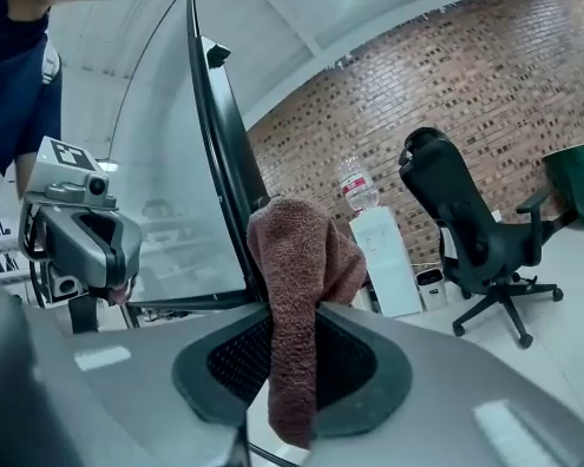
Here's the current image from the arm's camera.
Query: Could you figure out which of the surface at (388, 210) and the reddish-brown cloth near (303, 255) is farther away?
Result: surface at (388, 210)
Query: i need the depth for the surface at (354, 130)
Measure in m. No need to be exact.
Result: 1.44
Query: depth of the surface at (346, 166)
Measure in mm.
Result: 1269
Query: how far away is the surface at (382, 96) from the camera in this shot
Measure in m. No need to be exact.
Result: 1.23
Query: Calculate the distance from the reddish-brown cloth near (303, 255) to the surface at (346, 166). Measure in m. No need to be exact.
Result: 1.34
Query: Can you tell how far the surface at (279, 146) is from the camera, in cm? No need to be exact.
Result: 188
